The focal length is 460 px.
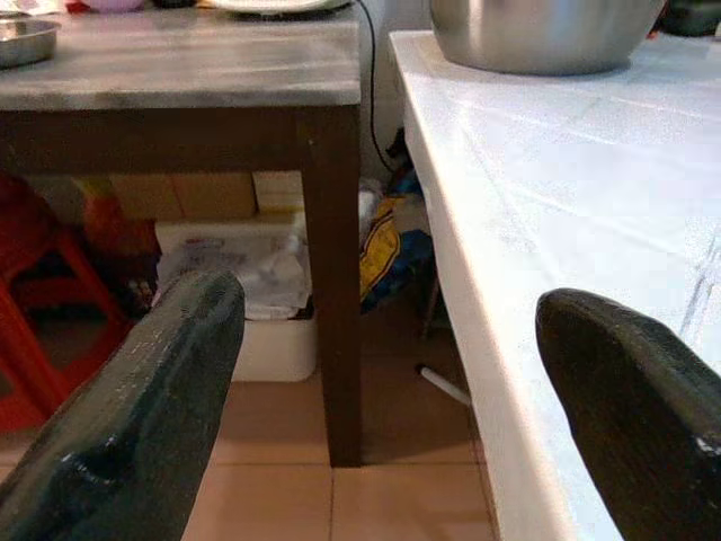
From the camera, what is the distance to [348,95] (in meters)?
0.434

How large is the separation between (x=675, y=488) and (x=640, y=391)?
0.013 m

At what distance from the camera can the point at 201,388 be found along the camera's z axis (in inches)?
2.96

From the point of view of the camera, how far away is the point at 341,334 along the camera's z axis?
67.9 centimetres

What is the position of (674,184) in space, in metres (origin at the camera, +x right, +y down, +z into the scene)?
(0.178, -0.049, 0.263)

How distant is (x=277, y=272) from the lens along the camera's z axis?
953 mm

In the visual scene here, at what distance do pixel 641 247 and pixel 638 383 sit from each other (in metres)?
0.166

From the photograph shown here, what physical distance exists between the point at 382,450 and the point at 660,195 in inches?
31.86

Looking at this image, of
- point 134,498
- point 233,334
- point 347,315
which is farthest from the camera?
point 347,315

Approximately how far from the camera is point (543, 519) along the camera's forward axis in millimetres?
114

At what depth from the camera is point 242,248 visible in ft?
3.367

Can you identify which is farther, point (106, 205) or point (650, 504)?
point (106, 205)

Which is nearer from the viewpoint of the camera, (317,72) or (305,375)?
(317,72)

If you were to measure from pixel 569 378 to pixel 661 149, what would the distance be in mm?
287

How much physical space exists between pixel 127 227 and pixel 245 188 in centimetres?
31.8

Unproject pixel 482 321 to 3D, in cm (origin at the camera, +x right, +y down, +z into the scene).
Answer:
(4.4, 1.9, 17.1)

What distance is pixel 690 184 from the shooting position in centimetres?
26.3

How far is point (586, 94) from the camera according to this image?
0.412 metres

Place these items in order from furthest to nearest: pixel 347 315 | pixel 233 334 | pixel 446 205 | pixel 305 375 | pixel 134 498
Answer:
1. pixel 305 375
2. pixel 347 315
3. pixel 446 205
4. pixel 233 334
5. pixel 134 498

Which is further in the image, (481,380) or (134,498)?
(481,380)

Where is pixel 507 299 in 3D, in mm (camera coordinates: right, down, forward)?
(55, 11, 178)

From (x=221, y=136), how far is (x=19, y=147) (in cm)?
21.8

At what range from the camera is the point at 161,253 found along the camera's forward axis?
1165mm
